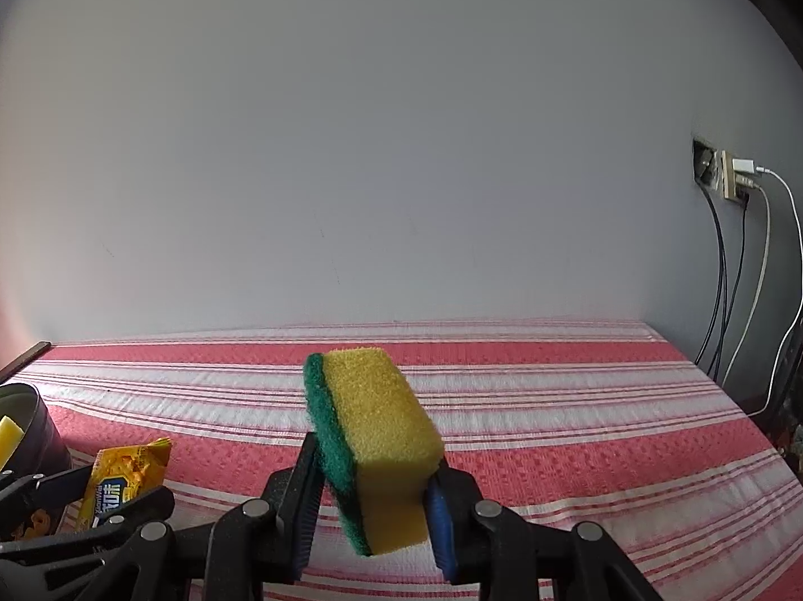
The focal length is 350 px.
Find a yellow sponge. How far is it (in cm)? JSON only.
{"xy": [381, 446], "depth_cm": 9.3}
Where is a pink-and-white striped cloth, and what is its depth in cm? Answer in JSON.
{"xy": [572, 421], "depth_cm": 20.5}
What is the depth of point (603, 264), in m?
0.36
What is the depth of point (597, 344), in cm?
31.5
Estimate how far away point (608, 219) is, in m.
0.34
